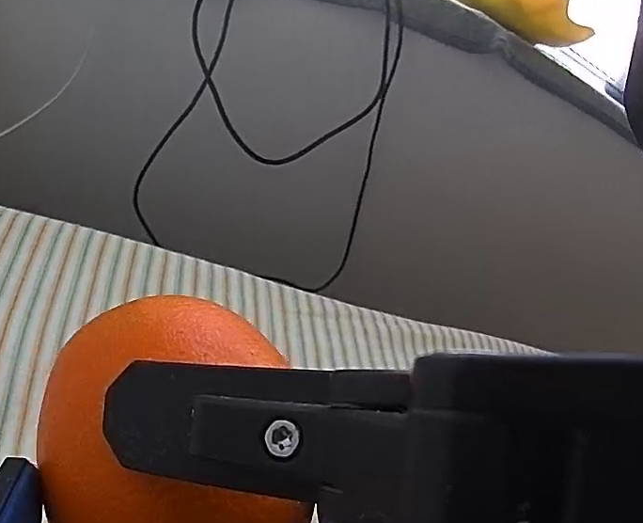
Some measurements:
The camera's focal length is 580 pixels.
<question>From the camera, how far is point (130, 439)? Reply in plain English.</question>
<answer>Point (130, 439) has a depth from the camera of 3.5 in.</answer>
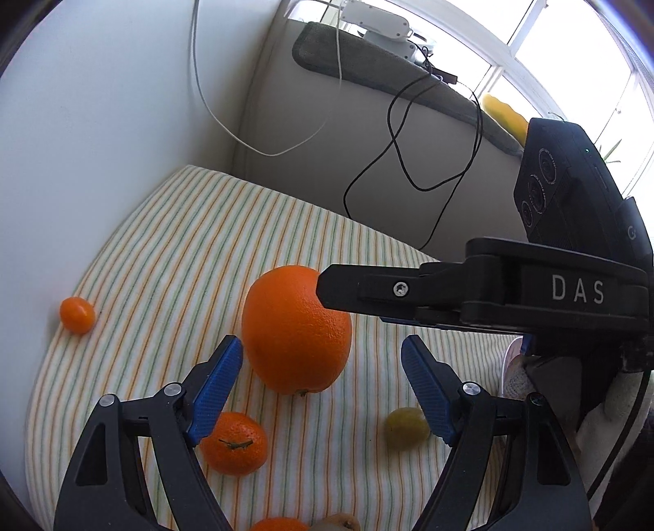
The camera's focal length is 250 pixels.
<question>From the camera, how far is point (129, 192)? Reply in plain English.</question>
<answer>Point (129, 192) has a depth from the camera of 6.4 in.</answer>
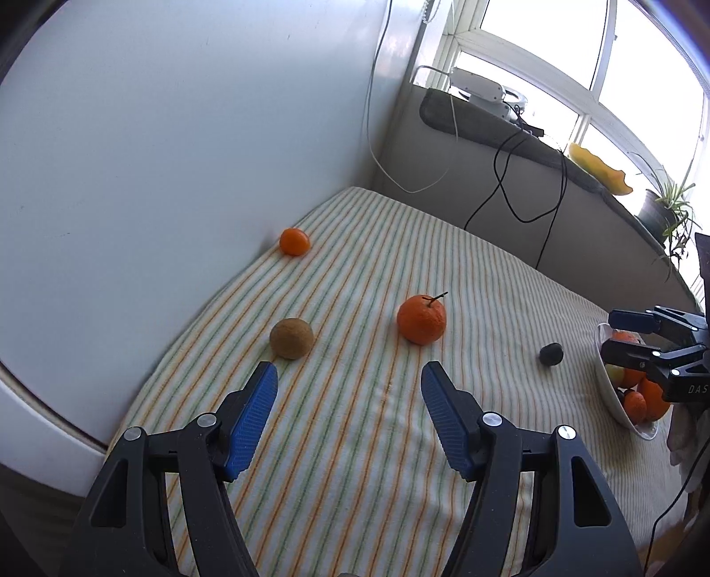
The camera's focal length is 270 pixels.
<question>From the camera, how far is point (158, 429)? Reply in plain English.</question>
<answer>Point (158, 429) has a depth from the camera of 4.3 in.</answer>
